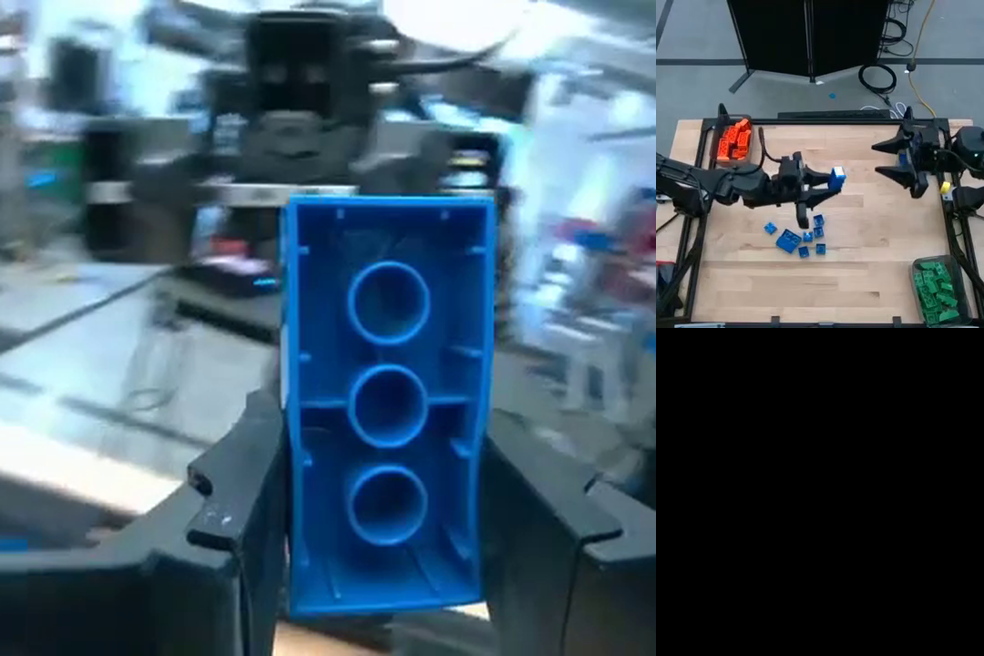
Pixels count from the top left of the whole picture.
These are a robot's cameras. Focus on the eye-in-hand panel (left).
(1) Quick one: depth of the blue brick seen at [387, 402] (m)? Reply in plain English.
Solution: Measured from the camera, the blue brick seen at [387, 402] is 0.094 meters away.
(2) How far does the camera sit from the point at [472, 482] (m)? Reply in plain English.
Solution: Seen from the camera, the point at [472, 482] lies at a depth of 0.092 meters.
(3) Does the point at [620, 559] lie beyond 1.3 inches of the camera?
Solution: Yep
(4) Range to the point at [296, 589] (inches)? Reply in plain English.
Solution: The estimated depth of the point at [296, 589] from the camera is 3.5 inches.
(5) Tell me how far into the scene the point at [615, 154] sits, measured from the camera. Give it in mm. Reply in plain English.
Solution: The camera is separated from the point at [615, 154] by 4289 millimeters.
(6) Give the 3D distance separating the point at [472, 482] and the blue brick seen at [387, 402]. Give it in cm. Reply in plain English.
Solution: The estimated distance from the blue brick seen at [387, 402] to the point at [472, 482] is 1.8 centimeters.
